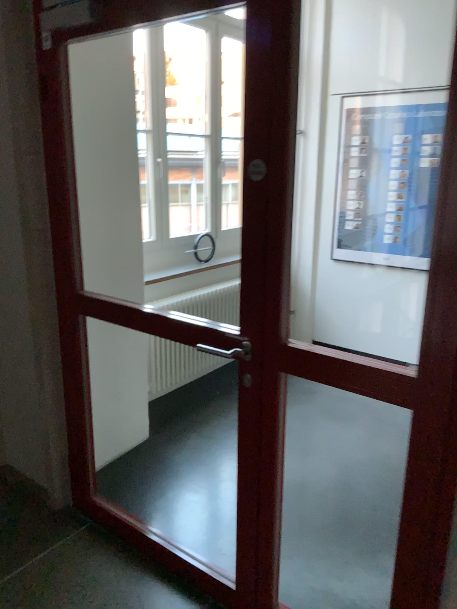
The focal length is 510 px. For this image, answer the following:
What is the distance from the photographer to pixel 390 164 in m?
3.86

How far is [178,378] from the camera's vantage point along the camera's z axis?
11.7 feet

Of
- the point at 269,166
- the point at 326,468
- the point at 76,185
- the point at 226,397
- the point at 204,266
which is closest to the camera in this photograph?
the point at 269,166

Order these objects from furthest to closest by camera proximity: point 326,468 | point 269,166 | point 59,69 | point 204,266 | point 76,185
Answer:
point 204,266 → point 326,468 → point 76,185 → point 59,69 → point 269,166

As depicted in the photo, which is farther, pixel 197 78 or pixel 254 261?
pixel 197 78

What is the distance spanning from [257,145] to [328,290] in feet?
10.1

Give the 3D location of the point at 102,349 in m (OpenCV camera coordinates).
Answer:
(-0.66, 0.27, 2.67)

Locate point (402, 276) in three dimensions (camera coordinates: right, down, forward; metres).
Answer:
(1.37, -0.17, 3.99)

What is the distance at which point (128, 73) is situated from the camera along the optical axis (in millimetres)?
2498

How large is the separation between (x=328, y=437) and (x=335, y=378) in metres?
1.77

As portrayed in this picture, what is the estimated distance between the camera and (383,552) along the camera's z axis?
2.19 m

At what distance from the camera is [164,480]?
2680 mm

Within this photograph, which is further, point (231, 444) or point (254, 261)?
point (231, 444)

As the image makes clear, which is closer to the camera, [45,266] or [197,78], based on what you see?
[45,266]

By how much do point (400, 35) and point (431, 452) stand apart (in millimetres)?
3368

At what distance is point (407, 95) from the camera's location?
370 cm

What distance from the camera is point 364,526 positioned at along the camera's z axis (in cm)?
235

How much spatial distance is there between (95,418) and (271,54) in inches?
80.3

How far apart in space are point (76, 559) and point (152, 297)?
5.37ft

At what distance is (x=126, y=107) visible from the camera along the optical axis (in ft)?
8.33

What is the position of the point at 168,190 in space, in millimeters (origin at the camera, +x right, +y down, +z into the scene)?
(-425, -780, 3684)

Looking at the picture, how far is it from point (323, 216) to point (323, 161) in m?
0.45

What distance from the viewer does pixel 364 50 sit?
3.82m
